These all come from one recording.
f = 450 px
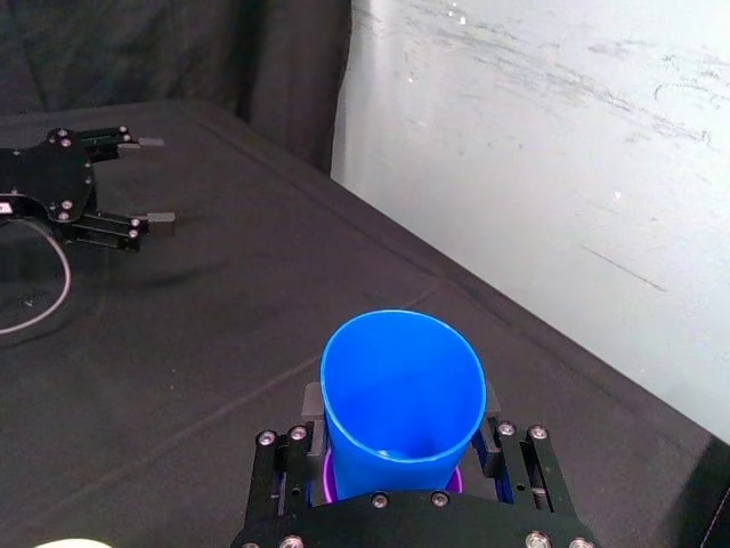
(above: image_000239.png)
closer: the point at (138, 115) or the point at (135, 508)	The point at (135, 508)
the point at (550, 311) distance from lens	0.725 m
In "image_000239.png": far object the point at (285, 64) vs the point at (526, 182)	The point at (285, 64)
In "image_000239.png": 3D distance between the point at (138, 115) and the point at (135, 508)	0.611 m
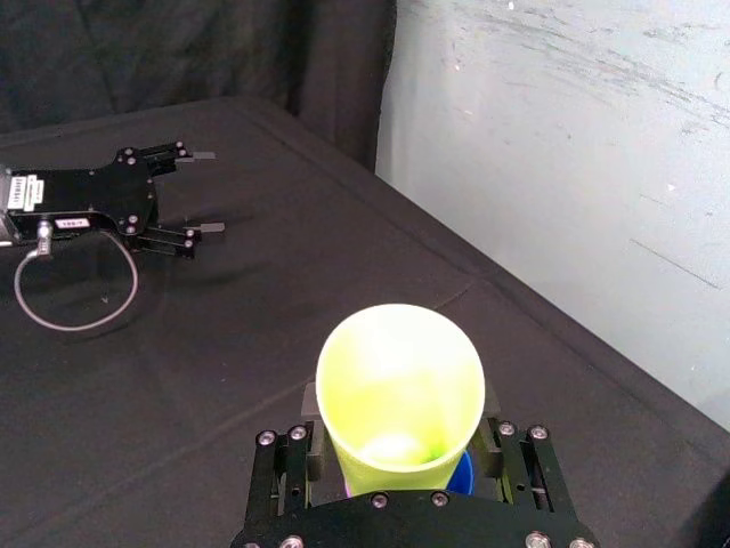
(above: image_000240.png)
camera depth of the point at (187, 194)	0.554 m
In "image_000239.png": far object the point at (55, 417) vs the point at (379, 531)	The point at (55, 417)
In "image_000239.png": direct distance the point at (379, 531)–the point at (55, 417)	0.271 m
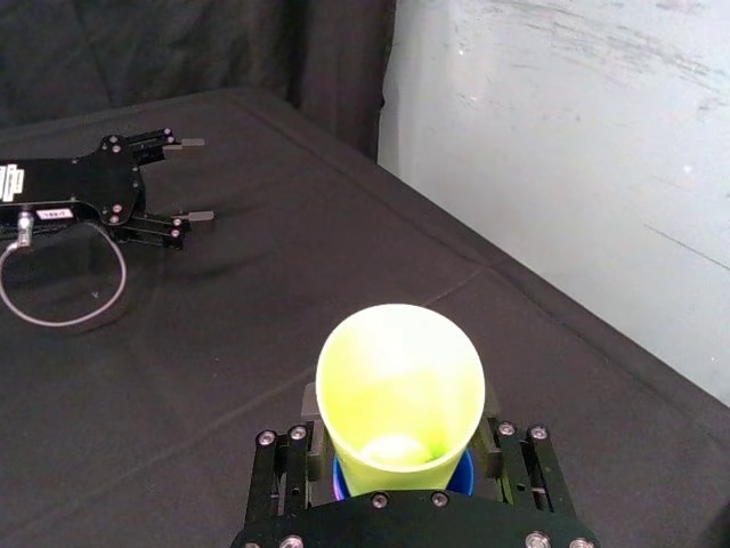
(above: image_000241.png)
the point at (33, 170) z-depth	0.324 m
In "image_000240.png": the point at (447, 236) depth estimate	0.523 m
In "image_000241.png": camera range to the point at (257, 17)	0.720 m
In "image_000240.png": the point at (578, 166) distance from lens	0.653 m
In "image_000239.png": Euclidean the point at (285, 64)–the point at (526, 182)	0.469 m
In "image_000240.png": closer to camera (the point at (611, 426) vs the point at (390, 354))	The point at (390, 354)
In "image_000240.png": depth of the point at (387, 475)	0.146 m
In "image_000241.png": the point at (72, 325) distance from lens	0.375 m
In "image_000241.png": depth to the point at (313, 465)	0.152 m
